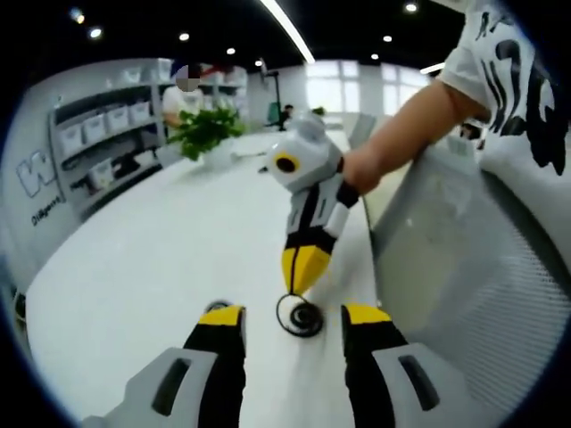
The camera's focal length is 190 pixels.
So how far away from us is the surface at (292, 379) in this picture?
Roughly 141 mm.
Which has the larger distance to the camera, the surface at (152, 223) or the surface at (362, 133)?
It's the surface at (362, 133).
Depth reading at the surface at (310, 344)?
It's roughly 175 mm from the lens.
